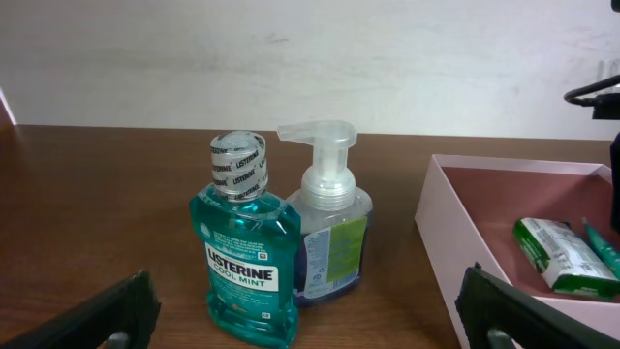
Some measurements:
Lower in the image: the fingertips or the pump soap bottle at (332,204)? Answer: The fingertips.
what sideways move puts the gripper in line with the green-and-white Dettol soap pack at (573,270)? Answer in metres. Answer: Right by 0.246 metres.
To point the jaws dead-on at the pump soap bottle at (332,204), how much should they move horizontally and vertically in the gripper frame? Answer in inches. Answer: Right by 0.7 inches, then down by 1.9 inches.
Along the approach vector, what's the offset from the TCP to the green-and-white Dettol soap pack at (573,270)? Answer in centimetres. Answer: Approx. 15.1 centimetres.
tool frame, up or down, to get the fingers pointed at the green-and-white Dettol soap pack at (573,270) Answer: Down.
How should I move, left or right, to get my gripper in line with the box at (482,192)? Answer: Right.
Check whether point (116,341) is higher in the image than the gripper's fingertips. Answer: No.
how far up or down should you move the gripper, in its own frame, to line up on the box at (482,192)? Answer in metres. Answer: Down by 0.108 metres.
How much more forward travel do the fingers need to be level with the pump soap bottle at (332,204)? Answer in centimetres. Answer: Approx. 12.7 centimetres.
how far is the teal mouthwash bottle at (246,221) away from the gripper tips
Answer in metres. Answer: Approx. 0.098 metres.
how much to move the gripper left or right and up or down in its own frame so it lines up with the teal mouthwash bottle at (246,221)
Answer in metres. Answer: Left by 0.037 metres, then down by 0.034 metres.
